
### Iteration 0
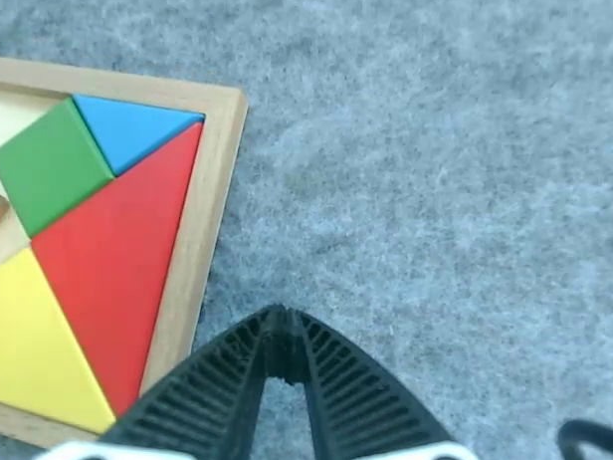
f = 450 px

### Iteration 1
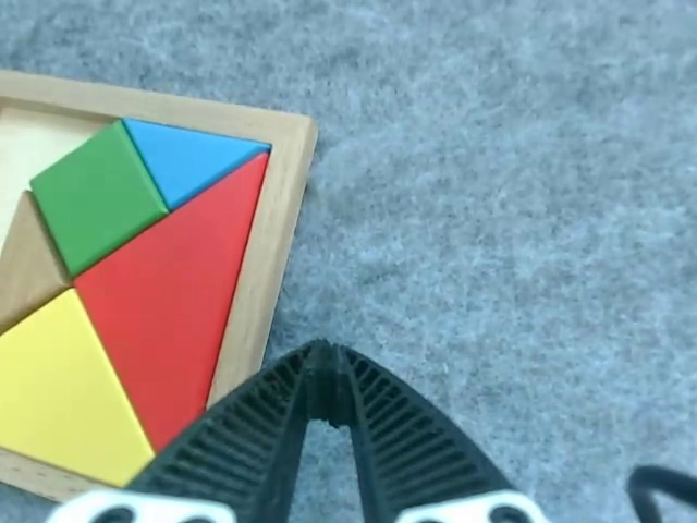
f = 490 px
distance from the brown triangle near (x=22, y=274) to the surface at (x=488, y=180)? Approx. 13.7 cm
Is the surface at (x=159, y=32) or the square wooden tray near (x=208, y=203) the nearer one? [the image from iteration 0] The square wooden tray near (x=208, y=203)
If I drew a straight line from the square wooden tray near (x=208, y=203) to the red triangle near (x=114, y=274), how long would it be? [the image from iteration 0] Approx. 3.5 cm
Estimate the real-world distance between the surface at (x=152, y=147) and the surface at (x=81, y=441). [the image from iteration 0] Approx. 9.0 cm
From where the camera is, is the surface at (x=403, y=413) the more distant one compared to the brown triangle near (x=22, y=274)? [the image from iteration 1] No
